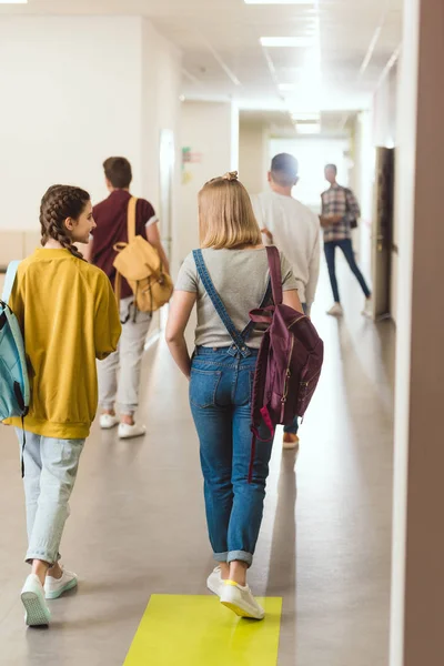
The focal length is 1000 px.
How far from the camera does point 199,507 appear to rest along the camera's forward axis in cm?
463

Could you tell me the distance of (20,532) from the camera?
168 inches

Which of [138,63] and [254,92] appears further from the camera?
[254,92]

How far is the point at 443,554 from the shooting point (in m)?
1.85

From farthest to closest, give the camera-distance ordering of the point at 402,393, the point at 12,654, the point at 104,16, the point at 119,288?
the point at 104,16
the point at 119,288
the point at 12,654
the point at 402,393

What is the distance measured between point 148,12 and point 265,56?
11.6 ft

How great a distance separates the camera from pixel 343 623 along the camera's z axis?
3.35 meters

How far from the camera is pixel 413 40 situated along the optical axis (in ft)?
5.90

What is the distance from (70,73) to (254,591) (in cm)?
655

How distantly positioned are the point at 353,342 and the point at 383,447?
407 cm

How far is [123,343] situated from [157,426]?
65 centimetres

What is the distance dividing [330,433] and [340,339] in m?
3.91

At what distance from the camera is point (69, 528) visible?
170 inches

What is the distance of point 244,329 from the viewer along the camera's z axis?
11.0 feet

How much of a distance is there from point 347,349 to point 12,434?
13.2 ft

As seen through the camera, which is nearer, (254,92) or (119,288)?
(119,288)

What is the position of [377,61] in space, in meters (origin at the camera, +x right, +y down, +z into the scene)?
(2.03, -3.53, 12.99)

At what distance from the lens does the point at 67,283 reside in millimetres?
3379

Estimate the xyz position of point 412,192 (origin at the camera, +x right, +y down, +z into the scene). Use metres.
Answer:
(0.34, -0.25, 1.80)

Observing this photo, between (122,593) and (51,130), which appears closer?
(122,593)

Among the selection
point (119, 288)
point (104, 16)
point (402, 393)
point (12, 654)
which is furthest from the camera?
point (104, 16)

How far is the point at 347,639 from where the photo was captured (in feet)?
10.6

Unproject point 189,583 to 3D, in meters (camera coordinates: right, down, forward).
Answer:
(-0.12, 0.94, 3.74)
